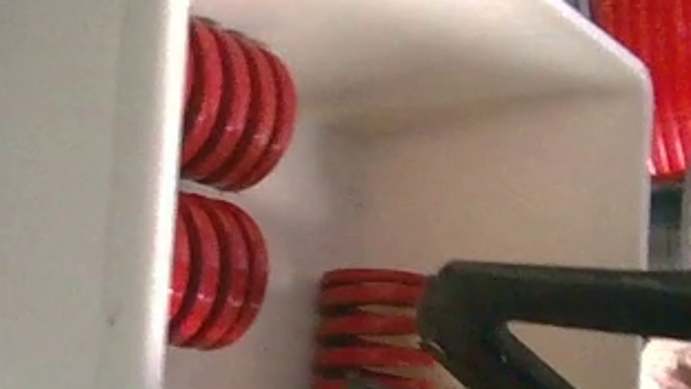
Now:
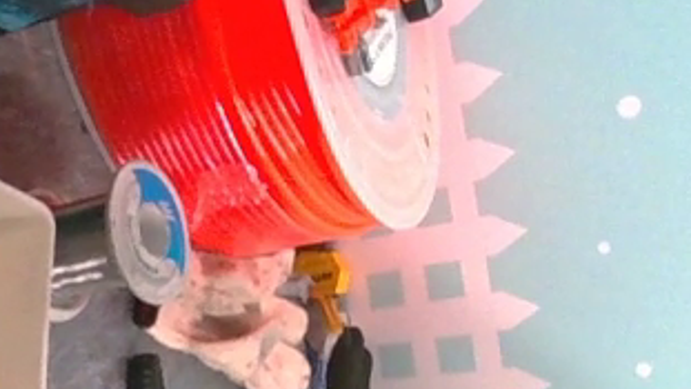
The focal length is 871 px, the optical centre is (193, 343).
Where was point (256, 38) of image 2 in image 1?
out of view
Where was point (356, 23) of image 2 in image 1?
out of view
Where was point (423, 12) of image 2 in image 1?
out of view
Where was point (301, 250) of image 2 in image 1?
out of view
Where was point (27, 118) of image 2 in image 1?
hidden
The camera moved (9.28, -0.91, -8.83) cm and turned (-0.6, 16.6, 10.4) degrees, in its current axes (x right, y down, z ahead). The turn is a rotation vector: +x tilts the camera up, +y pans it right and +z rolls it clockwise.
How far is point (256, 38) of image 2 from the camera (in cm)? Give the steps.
In image 1: out of view, so can't triangulate
Depth ≈ 40.8 cm
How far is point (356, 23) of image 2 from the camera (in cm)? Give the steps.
In image 1: out of view, so can't triangulate
Depth ≈ 46.1 cm
